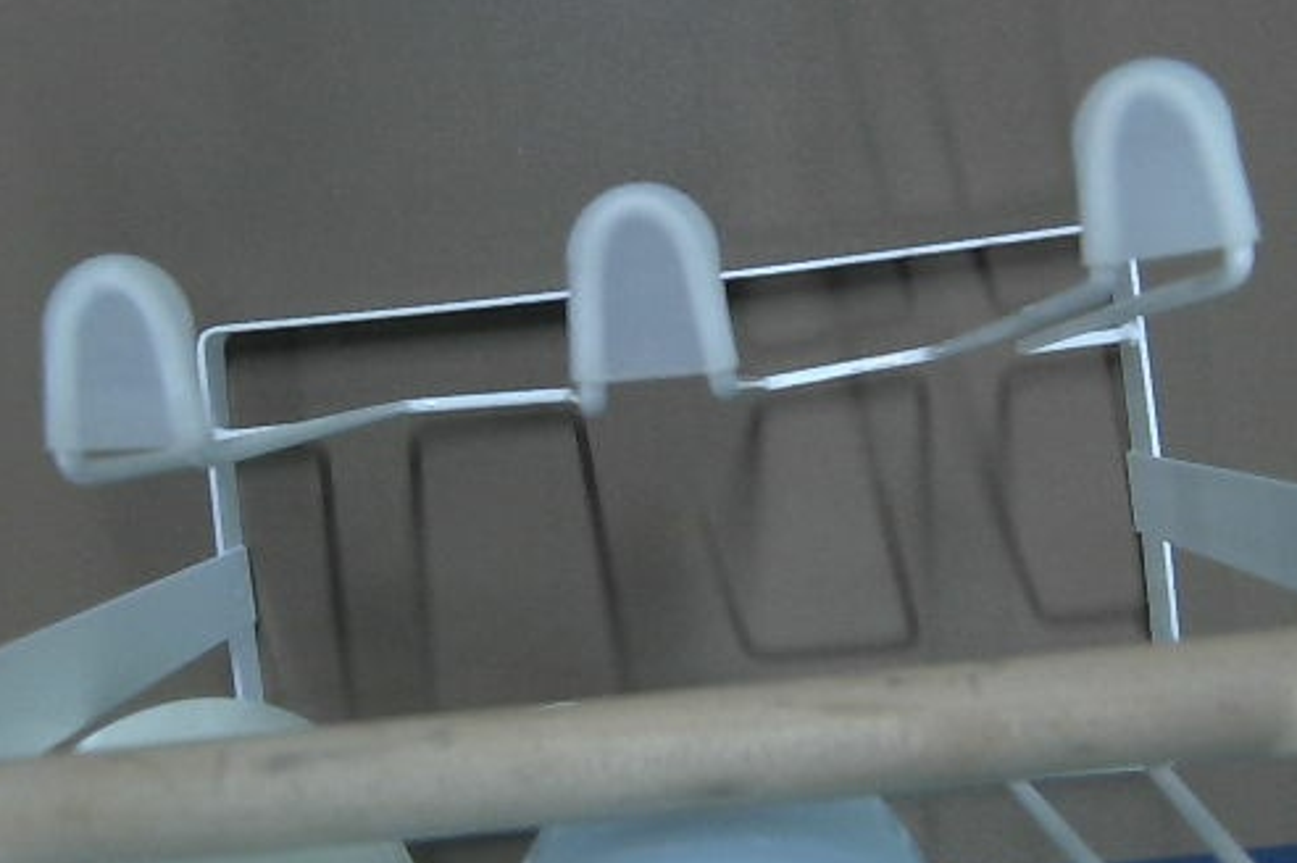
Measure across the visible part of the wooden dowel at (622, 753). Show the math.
Physical size: about 1.2 cm
Endpoints: (617, 699), (629, 814)
Apparent size = sqrt((629 - 617)^2 + (814 - 699)^2) = 116 px
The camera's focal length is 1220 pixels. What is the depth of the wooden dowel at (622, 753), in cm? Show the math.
Depth = focal length * physical size / apparent size = 1220 * 1.2 / 116 = 12.6 cm
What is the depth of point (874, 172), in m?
0.302
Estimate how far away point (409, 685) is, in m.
0.308
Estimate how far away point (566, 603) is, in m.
0.307
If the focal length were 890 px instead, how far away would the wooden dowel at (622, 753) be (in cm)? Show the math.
Depth = focal length * physical size / apparent size = 890 * 1.2 / 116 = 9.2 cm
